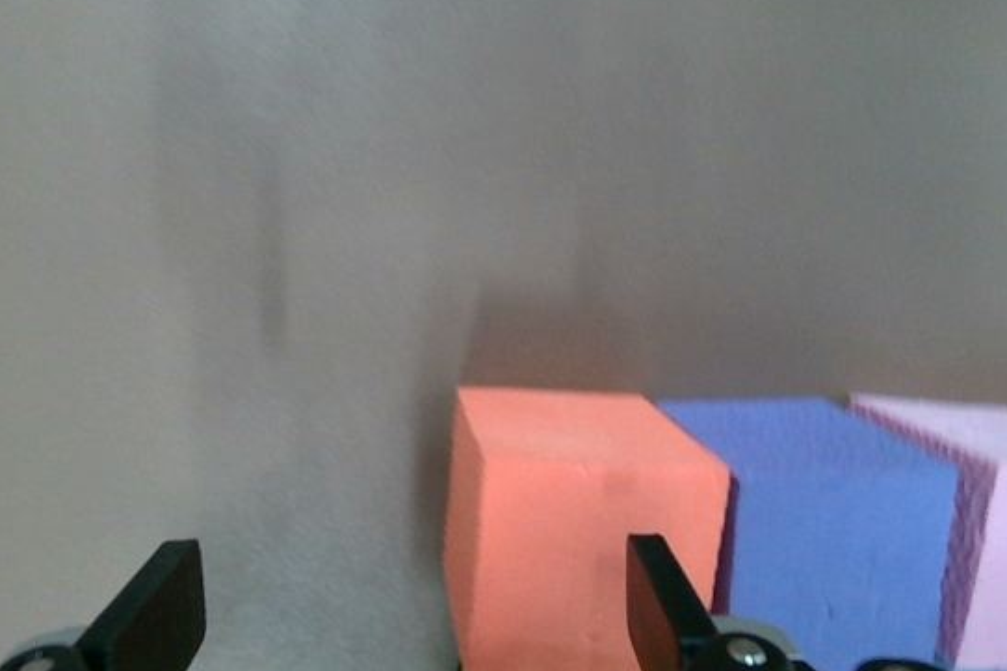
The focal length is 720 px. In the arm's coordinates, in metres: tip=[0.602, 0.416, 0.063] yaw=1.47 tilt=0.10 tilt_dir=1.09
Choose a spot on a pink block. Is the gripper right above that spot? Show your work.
Pink block: pixel (998, 590)
Spot straight below the gripper: (408, 445)
Offset right in the picture ≈ 0.155 m
Offset up in the picture ≈ -0.028 m
Picture right, in the arm's axes = (cos(yaw), sin(yaw)) = (cos(1.47), sin(1.47)) = (0.101, 0.995)
Picture up, in the arm's axes = (-sin(yaw), cos(yaw)) = (-0.995, 0.101)
Move = offset right * picture right + offset up * picture up = 0.155 * (0.101, 0.995) + (-0.028) * (-0.995, 0.101) = (0.044, 0.151) m
Target = tip + move = (0.602, 0.416) + (0.044, 0.151) = (0.646, 0.567) m
Length of the move = sqrt(0.044^2 + 0.151^2) = 0.157 m
Lined up (within 0.02 m)? 0.157 >= 0.02, so no
